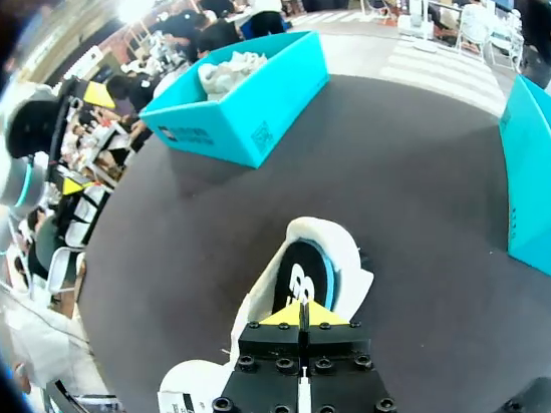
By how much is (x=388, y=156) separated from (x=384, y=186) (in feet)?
0.19

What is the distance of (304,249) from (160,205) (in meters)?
0.40

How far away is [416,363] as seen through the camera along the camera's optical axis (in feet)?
0.47

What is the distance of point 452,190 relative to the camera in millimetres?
217

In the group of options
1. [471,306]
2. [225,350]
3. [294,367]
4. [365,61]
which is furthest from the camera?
[365,61]

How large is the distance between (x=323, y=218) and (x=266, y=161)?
5.87 inches

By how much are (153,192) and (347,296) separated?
49.6 cm

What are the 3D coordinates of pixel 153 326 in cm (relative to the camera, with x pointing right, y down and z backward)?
(-22.8, 20.3, -28.6)

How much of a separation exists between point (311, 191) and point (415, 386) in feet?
0.95

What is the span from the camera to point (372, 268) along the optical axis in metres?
0.22

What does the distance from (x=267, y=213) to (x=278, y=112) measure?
0.578ft

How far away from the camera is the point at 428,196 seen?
0.750 feet

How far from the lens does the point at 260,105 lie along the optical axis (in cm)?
30.2

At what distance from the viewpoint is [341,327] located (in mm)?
74

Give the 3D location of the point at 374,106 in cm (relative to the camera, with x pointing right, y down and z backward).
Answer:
(18.3, -19.8, -34.3)

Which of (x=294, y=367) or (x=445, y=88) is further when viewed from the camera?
(x=445, y=88)

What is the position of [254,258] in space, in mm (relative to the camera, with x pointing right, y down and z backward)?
(-29, 69, -278)

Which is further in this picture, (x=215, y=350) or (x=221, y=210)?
(x=221, y=210)

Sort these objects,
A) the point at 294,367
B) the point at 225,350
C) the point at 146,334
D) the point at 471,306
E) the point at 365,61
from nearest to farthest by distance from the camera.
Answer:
the point at 294,367 < the point at 471,306 < the point at 225,350 < the point at 146,334 < the point at 365,61

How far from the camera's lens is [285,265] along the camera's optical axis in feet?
0.51

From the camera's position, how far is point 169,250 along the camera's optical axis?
0.35 meters

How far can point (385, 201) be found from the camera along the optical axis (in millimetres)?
249

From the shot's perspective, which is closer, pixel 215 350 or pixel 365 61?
pixel 215 350
